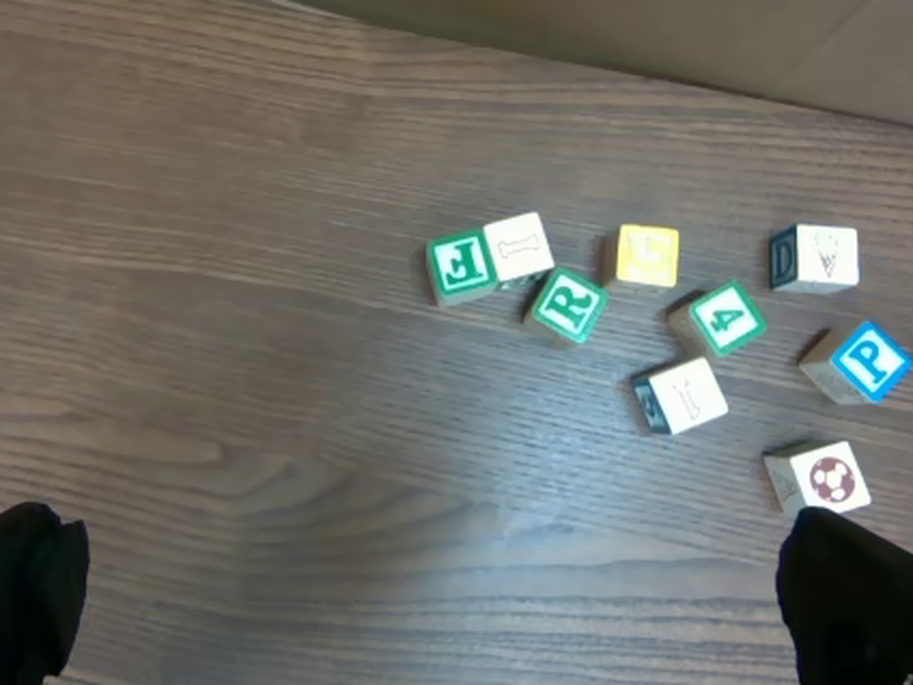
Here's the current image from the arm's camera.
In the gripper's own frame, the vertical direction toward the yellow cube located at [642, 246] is down.
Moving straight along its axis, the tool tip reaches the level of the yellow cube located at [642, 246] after 261 mm.
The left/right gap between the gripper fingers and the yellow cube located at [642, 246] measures 120 mm right.
